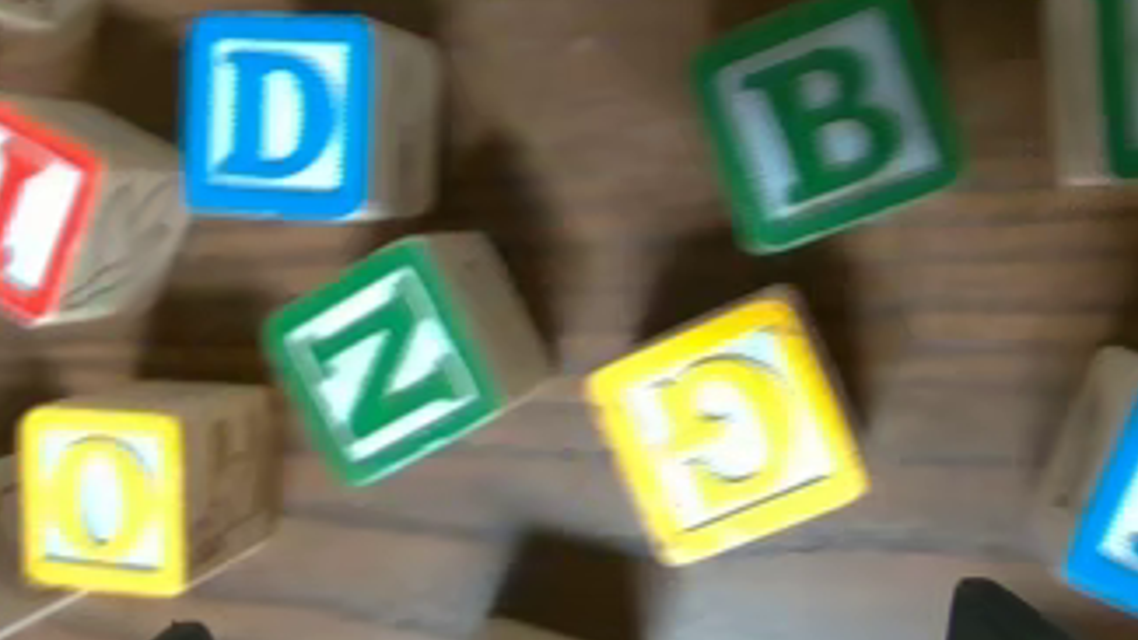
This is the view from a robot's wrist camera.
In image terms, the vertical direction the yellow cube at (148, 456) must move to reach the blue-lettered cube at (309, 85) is up.
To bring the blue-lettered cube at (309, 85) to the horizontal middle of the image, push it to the right.
